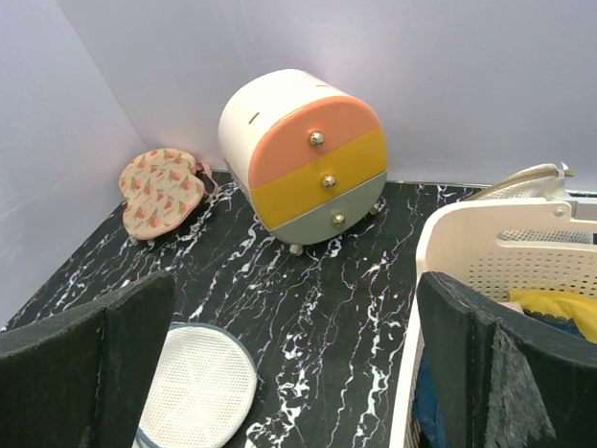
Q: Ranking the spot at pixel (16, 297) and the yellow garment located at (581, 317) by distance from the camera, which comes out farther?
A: spot at pixel (16, 297)
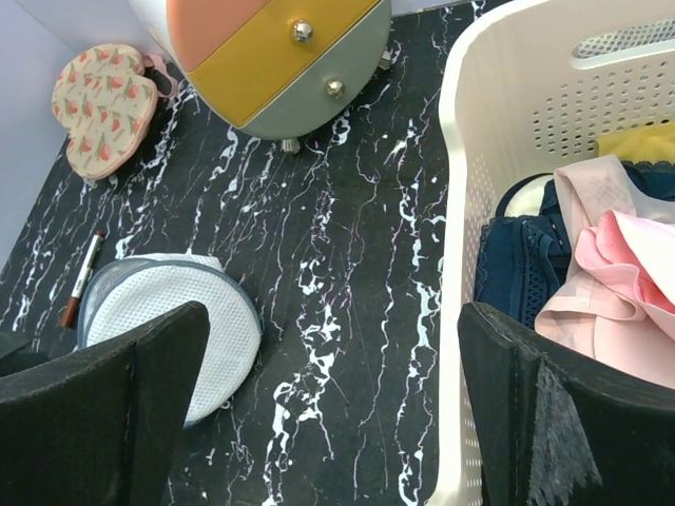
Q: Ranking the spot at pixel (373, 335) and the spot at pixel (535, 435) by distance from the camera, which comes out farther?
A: spot at pixel (373, 335)
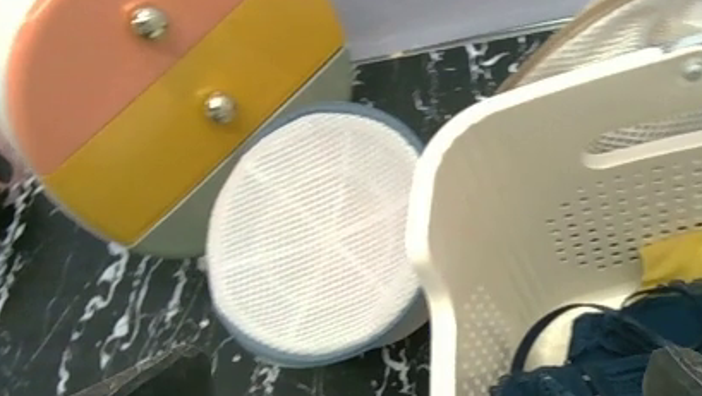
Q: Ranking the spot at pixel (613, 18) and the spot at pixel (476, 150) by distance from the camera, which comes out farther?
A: spot at pixel (613, 18)
